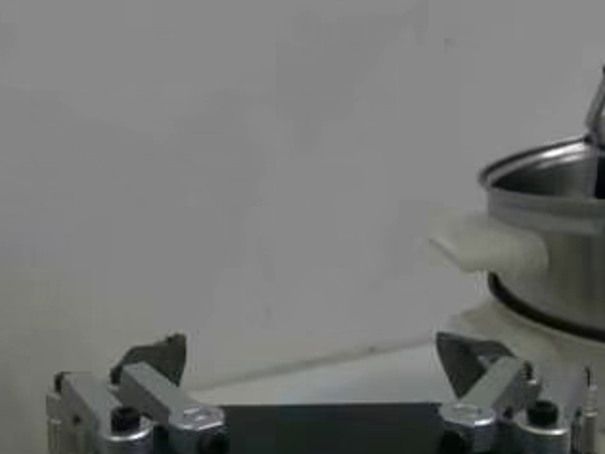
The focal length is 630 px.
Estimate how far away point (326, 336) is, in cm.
71.4
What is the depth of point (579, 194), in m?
0.48
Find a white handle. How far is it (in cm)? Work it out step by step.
Position in the image: (487, 246)
Endpoints: (431, 241), (544, 248)
Span in the image = sqrt((544 - 431)**2 + (248 - 241)**2) = 113 px
Real span ~ 6.8 cm
Distance from the camera = focal length * real span / span in the image = 630 * 6.8 / 113 = 37.9 cm
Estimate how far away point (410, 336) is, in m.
0.72
